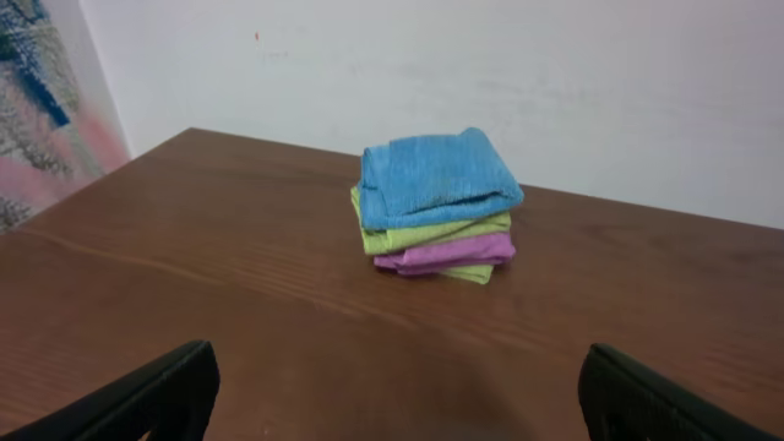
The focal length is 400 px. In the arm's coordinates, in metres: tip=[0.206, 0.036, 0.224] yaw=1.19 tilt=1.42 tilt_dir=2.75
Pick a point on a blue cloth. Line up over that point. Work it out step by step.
Blue cloth: at (436, 177)
Going straight down, the gripper lands: below the image
Gap right in the image: about 0.053 m
Gap up in the image: about 0.311 m
Image right, in the arm's axes = (cos(yaw), sin(yaw)) = (cos(1.19), sin(1.19)) = (0.372, 0.928)
Image up, in the arm's axes = (-sin(yaw), cos(yaw)) = (-0.928, 0.372)
Move = gap right * image right + gap up * image up = 0.053 * (0.372, 0.928) + 0.311 * (-0.928, 0.372) = (-0.269, 0.165) m
New position = tip + move = (0.206, 0.036) + (-0.269, 0.165) = (-0.063, 0.201) m
Length of the move = sqrt((-0.269)^2 + 0.165^2) = 0.316 m
Lined up before moving (within 0.02 m)? 0.316 >= 0.02, so no
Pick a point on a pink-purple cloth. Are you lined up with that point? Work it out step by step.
Pink-purple cloth: at (488, 249)
Going straight down, the gripper lands: below the image
Gap right in the image: about 0.117 m
Gap up in the image: about 0.281 m
Image right, in the arm's axes = (cos(yaw), sin(yaw)) = (cos(1.19), sin(1.19)) = (0.372, 0.928)
Image up, in the arm's axes = (-sin(yaw), cos(yaw)) = (-0.928, 0.372)
Move = gap right * image right + gap up * image up = 0.117 * (0.372, 0.928) + 0.281 * (-0.928, 0.372) = (-0.217, 0.213) m
New position = tip + move = (0.206, 0.036) + (-0.217, 0.213) = (-0.011, 0.249) m
Length of the move = sqrt((-0.217)^2 + 0.213^2) = 0.304 m
Lined up (within 0.02 m)? 0.304 >= 0.02, so no
